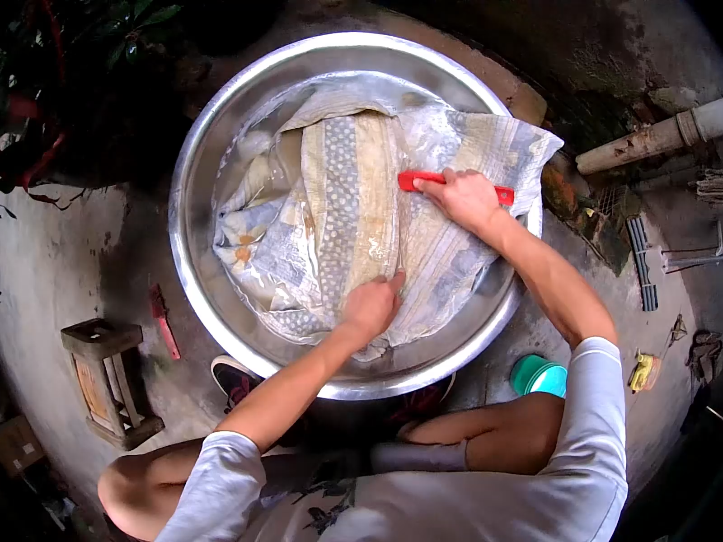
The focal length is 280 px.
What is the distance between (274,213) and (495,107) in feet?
1.501

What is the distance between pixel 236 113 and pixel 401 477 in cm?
67.9

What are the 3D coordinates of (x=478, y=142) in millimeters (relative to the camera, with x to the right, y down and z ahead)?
(225, -243, 456)

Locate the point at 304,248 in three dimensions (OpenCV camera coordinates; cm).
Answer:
(-10.3, -4.1, 49.1)

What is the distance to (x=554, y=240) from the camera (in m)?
0.612

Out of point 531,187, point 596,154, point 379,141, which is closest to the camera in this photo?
point 531,187

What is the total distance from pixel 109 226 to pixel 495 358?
1175 millimetres

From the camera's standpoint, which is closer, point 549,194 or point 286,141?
point 286,141

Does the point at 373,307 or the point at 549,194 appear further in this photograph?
the point at 549,194

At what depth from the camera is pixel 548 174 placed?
607 mm

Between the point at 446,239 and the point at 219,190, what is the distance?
44.8cm

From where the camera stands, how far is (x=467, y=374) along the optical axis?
64.1 centimetres

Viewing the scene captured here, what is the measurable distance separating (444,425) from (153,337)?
29.21 inches

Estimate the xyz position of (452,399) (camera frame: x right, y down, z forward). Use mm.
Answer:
(237, 335, 641)

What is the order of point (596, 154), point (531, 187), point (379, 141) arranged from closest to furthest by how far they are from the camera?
1. point (531, 187)
2. point (379, 141)
3. point (596, 154)

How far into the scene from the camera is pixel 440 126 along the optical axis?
0.475 meters

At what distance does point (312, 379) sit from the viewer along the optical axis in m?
0.333

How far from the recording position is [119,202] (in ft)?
1.891

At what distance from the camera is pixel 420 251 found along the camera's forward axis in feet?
1.607

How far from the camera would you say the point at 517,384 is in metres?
0.592

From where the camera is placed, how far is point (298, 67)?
0.422 meters

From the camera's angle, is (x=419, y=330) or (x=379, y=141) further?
(x=419, y=330)

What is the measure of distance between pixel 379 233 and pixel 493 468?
1.358 ft
